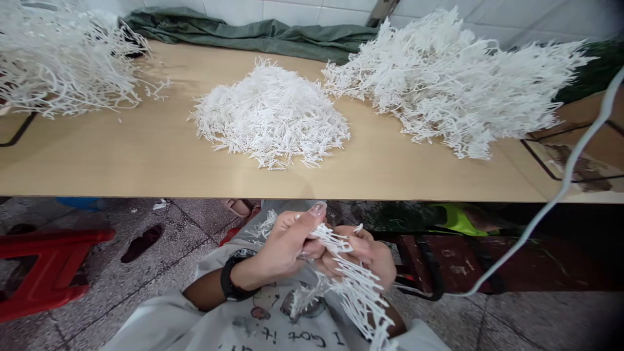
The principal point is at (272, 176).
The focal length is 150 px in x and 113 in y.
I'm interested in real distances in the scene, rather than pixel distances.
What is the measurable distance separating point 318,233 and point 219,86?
36.9 centimetres

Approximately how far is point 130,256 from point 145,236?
129mm

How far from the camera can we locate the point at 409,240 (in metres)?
0.497

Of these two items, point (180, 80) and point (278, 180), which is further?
point (180, 80)

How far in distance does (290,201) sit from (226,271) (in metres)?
0.228

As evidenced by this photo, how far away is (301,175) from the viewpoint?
27.4cm

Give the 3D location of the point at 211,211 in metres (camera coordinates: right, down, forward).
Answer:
(-0.392, 0.300, 0.978)

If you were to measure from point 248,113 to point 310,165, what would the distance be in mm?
163

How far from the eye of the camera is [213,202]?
100.0 centimetres

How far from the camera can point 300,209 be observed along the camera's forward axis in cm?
37.9

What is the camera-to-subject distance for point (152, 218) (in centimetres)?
93.2

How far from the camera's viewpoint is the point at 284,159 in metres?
0.280

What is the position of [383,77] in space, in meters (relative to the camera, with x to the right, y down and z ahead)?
(0.232, -0.270, 0.320)

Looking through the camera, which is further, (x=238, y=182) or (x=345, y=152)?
(x=345, y=152)

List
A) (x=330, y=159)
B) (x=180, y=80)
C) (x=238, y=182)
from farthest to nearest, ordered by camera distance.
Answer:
1. (x=180, y=80)
2. (x=330, y=159)
3. (x=238, y=182)

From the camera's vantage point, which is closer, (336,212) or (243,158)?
(243,158)

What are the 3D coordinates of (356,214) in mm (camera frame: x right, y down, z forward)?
(579, 359, 1056)

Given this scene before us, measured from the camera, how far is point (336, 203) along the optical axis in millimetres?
1092

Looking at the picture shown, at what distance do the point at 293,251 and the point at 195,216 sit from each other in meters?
0.996

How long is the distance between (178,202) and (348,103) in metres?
1.121

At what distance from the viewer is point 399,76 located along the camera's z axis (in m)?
0.310

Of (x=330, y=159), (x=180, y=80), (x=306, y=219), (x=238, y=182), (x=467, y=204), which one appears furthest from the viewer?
(x=467, y=204)

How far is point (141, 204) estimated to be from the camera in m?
0.977
